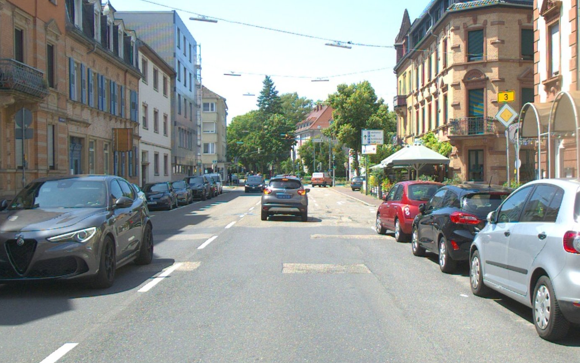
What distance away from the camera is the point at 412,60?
55515 millimetres

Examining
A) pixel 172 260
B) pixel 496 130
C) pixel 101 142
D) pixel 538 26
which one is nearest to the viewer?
pixel 172 260

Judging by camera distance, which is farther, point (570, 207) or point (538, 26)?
point (538, 26)

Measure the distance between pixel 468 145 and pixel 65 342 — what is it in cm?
3618

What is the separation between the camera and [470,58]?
4031cm

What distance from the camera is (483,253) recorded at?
357 inches

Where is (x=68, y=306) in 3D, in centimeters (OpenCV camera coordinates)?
(-273, 147, 837)

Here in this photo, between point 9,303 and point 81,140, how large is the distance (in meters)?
25.7

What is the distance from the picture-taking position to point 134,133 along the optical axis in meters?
38.7

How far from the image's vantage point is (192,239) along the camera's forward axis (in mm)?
17295

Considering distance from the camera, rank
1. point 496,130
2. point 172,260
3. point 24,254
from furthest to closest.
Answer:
point 496,130 → point 172,260 → point 24,254

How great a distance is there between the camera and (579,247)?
630 centimetres

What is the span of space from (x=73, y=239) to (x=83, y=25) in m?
25.2

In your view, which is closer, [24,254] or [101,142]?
[24,254]

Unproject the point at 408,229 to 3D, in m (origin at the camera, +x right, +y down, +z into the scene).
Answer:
(2.97, 1.14, 16.76)

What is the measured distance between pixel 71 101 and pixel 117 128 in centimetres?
829

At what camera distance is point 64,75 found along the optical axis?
30.1m

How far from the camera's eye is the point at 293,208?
2423cm

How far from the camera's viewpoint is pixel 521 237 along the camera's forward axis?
24.8ft

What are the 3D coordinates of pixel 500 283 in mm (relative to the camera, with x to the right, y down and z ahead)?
(2622, 1210, 8287)

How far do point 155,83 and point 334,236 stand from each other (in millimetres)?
36259

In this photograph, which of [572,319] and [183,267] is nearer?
[572,319]

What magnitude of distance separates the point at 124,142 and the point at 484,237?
106 feet
